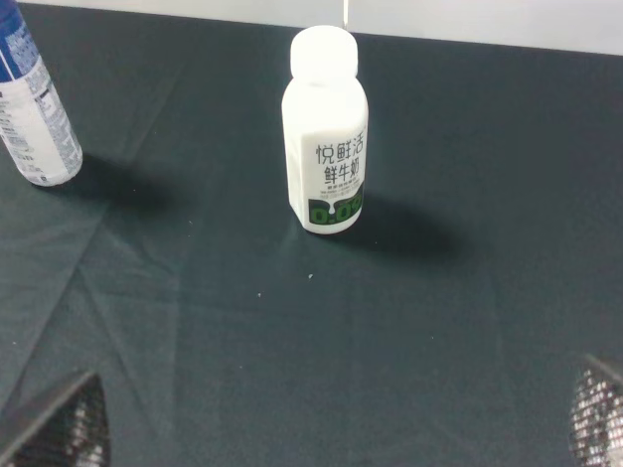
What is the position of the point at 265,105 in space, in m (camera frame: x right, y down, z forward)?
(-0.044, -0.123, 0.581)

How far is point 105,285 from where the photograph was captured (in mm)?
440

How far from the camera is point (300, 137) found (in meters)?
0.395

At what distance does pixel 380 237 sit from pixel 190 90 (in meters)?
0.259

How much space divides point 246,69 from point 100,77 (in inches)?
5.75

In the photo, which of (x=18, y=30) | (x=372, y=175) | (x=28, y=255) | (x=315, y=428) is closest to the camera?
(x=315, y=428)

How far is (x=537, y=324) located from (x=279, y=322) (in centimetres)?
17.8

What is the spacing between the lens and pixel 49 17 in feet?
2.224

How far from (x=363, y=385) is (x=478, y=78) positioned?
1.183ft

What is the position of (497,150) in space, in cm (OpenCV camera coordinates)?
(16.5, -7.4, 53.5)

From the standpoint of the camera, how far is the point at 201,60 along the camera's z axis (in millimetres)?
630

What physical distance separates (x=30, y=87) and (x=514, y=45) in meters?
0.475

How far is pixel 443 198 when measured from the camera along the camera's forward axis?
497mm

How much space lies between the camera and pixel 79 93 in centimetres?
59.0

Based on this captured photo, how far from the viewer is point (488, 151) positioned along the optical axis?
0.534 metres

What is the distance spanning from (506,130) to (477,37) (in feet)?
0.480

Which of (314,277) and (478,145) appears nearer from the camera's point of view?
(314,277)

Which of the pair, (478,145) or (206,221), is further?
(478,145)

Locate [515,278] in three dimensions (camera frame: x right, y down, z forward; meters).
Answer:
(0.150, 0.033, 0.442)

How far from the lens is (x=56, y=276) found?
44.6cm

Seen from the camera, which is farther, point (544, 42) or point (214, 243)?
point (544, 42)

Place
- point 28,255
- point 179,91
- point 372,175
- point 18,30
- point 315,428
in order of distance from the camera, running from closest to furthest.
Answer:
1. point 315,428
2. point 18,30
3. point 28,255
4. point 372,175
5. point 179,91

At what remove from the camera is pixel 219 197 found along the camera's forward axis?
1.639 feet
